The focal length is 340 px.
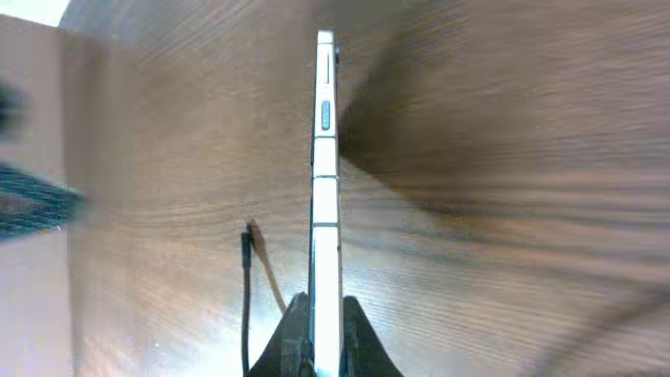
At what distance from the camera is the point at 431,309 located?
6.09 inches

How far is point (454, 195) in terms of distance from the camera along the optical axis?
0.483 ft

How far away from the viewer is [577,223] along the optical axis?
0.12 m

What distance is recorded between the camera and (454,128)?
0.15 metres

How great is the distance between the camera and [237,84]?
265mm

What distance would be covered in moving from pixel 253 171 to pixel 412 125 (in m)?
0.13

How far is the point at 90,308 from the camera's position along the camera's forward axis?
0.59 metres

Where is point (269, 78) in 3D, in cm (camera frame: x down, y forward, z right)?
(-7.6, 23.6, -4.3)

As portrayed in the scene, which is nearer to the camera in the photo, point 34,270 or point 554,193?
point 554,193

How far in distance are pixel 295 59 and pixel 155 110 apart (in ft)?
0.77

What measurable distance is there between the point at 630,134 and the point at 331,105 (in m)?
0.10

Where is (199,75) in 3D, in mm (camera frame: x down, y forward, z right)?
(-101, 307, -120)

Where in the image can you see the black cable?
(246, 276)

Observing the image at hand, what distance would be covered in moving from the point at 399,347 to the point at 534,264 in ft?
0.25

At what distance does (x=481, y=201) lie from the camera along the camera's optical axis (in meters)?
0.14

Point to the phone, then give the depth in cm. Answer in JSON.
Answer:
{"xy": [326, 157], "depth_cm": 10.0}

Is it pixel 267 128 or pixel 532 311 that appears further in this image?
pixel 267 128

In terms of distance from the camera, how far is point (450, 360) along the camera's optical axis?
149 mm

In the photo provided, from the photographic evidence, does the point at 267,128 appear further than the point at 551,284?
Yes
